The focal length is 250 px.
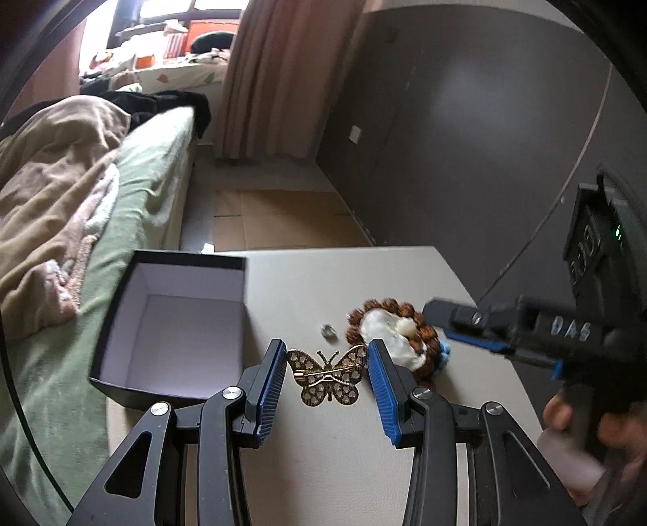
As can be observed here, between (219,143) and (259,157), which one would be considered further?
(259,157)

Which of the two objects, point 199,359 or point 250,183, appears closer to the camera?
point 199,359

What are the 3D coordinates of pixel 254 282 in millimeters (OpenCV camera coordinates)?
(-73, 2, 247)

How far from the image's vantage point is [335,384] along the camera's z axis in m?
0.12

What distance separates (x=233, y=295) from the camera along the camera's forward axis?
21.4 cm

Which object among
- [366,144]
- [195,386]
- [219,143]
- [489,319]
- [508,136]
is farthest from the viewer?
[219,143]

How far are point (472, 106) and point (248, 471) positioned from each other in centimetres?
94.1

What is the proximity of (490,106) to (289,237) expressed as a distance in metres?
0.89

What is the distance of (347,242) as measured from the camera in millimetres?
1072

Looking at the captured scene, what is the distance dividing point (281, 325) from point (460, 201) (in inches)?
27.46

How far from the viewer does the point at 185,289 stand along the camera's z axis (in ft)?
0.65

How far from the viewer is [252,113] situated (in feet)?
3.68

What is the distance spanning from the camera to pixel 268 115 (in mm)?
1188

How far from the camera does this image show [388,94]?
85.5 cm

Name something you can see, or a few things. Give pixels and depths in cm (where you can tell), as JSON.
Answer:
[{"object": "gold butterfly brooch", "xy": [326, 376], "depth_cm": 12.0}, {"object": "small clear stone", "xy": [327, 330]}, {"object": "black box", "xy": [177, 323], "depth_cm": 18.9}]

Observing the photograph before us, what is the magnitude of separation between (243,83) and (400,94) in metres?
0.81

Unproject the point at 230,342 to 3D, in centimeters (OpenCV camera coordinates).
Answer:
(-8.0, 5.1, 19.5)

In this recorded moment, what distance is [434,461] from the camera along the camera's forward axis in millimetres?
51
